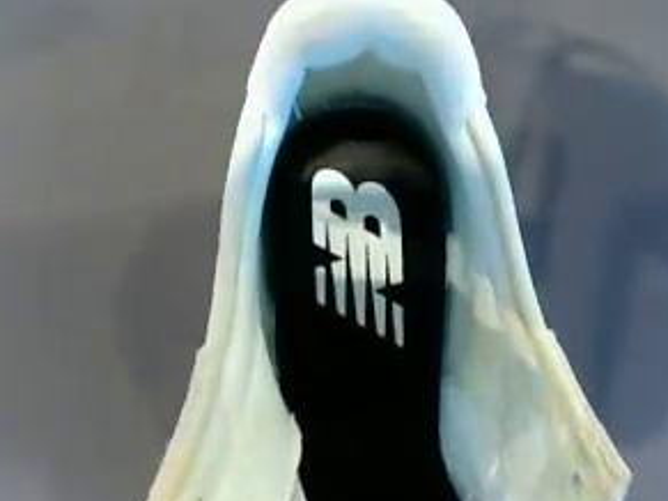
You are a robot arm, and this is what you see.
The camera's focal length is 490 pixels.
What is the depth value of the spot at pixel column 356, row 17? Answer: 9.0 cm
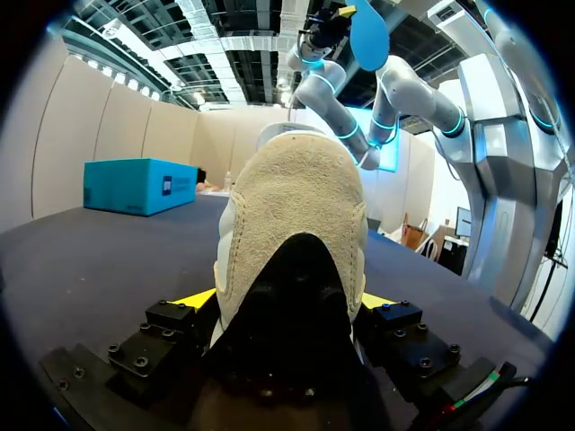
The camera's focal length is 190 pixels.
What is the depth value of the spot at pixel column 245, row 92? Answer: 456.3 cm
